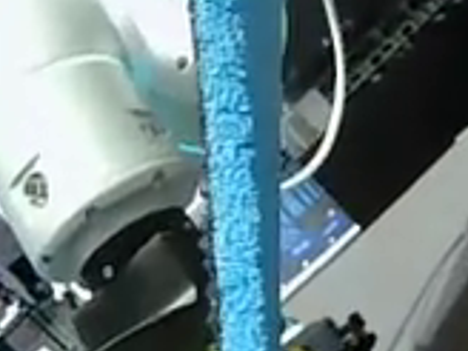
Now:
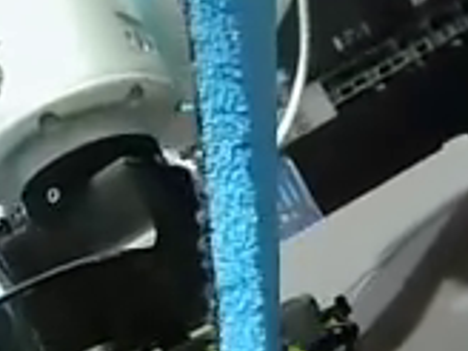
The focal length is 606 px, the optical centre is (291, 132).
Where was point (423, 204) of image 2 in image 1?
[451, 203]
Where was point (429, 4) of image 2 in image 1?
out of view
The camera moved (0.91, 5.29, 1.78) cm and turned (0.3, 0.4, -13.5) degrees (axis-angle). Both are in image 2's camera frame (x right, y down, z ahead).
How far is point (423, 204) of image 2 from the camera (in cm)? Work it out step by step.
In image 1: (451, 203)
Lens distortion: too large to triangulate
Depth by eye ≈ 76.0 cm
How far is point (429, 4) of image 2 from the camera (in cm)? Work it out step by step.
In image 1: out of view, so can't triangulate
Depth by eye ≈ 234.7 cm
